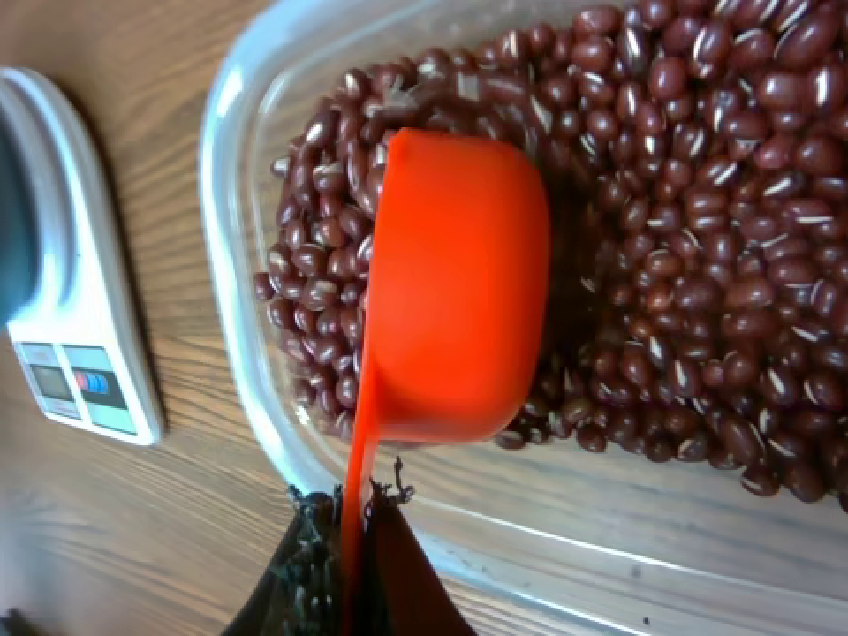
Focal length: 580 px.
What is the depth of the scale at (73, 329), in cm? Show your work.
Actual size ~ 21.4 cm
Edges: (12, 67), (100, 433)
Size in the image = sqrt((100 - 12)**2 + (433 - 67)**2) = 376 px
Depth = focal length * actual size / size in the image = 580 * 21.4 / 376 = 33.0 cm
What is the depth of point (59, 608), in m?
0.553
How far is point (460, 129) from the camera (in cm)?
11.0
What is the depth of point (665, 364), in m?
0.118
